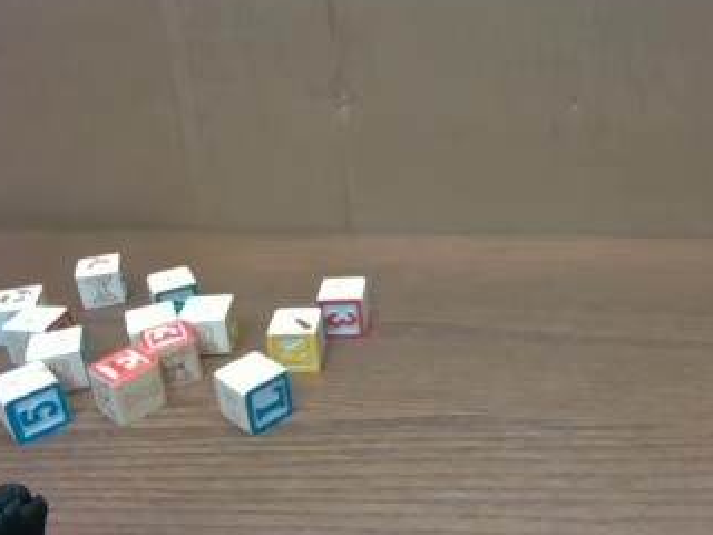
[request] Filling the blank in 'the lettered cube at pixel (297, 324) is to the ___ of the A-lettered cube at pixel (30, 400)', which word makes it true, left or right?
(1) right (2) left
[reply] (1) right
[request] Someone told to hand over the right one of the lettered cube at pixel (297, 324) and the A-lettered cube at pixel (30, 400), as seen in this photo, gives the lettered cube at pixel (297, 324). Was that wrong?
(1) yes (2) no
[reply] (2) no
